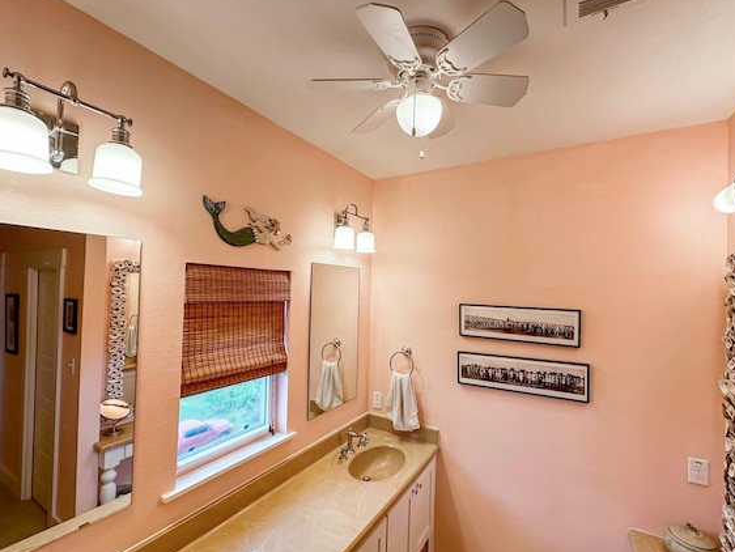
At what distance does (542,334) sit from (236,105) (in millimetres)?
1957

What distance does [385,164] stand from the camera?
2.27 m

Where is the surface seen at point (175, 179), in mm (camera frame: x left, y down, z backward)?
(738, -369, -1368)

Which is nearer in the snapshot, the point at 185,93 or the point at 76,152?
the point at 76,152

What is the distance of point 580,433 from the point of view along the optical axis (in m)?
1.82

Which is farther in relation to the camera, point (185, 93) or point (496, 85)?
point (185, 93)

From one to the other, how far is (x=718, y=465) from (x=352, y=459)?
1.81 m

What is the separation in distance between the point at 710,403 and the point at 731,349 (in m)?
0.36

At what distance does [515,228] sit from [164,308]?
186 centimetres

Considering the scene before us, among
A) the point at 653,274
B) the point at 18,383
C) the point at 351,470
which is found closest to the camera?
the point at 18,383

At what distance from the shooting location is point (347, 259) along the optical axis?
2.31m

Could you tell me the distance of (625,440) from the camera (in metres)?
1.72

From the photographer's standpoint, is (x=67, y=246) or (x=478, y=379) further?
(x=478, y=379)

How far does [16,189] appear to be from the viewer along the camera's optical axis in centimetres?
99

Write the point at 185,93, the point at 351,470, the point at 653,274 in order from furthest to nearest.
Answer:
the point at 351,470 > the point at 653,274 > the point at 185,93

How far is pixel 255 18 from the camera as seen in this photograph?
1.13m

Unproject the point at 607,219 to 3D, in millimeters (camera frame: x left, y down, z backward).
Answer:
(-1281, -299, -1812)

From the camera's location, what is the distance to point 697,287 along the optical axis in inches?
62.7

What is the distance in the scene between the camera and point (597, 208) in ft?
6.04

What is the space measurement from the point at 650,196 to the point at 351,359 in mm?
1927

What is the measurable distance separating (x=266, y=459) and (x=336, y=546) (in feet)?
1.82

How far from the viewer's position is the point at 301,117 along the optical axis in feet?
5.65

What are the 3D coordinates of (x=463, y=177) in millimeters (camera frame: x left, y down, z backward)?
(-627, -635, -2239)
